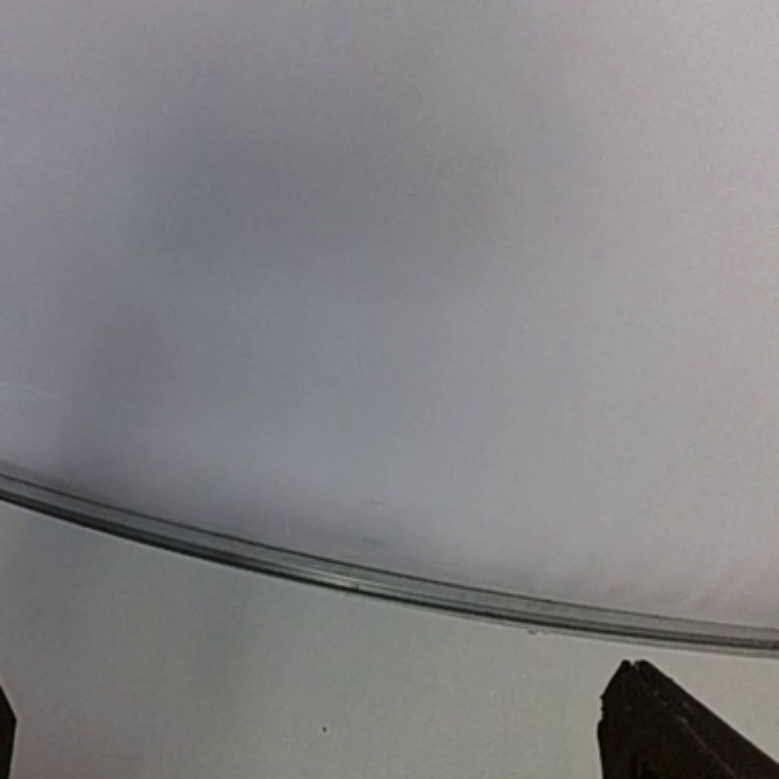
Centering the tool tip on the metal strip at [481, 604] calls for a sideways translation of 111mm right.
The along-axis distance from the fingertips to the metal strip at [481, 604] works out to 245mm.
